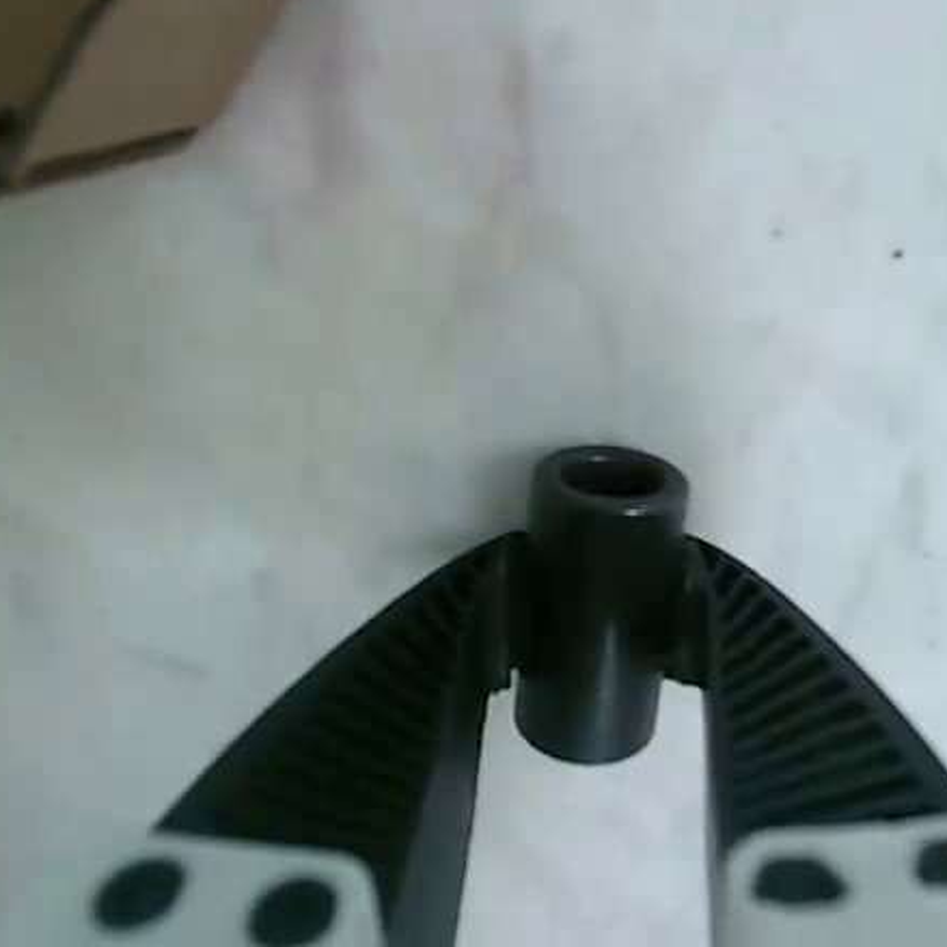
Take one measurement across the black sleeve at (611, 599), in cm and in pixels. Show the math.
Physical size ≈ 4.1 cm
Opposite edges: (601, 763), (622, 447)
Apparent size = √((622 − 601)² + (763 − 447)²) = 317 px
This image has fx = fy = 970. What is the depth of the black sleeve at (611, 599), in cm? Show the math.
Distance from the camera = focal length × physical size / apparent size = 970 × 4.1 / 317 = 12.5 cm
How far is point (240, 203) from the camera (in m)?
0.114
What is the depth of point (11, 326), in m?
0.120
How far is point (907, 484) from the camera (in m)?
0.126
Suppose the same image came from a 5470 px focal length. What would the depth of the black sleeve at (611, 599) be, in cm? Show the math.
Distance from the camera = focal length × physical size / apparent size = 5470 × 4.1 / 317 = 70.7 cm
